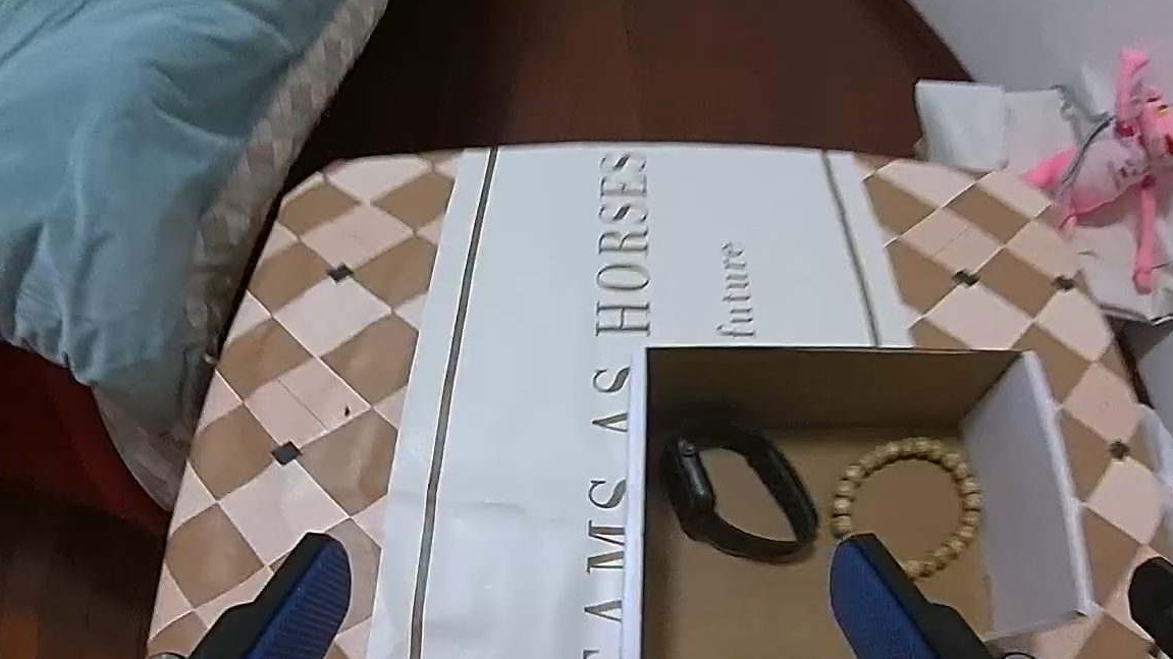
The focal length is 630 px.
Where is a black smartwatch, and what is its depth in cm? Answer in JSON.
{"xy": [686, 476], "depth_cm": 25.2}
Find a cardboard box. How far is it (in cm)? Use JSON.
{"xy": [697, 609], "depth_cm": 25.0}
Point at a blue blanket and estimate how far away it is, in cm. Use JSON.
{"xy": [103, 52], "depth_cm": 29.6}
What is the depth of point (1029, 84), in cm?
86.7
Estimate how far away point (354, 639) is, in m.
0.249
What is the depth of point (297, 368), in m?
0.325
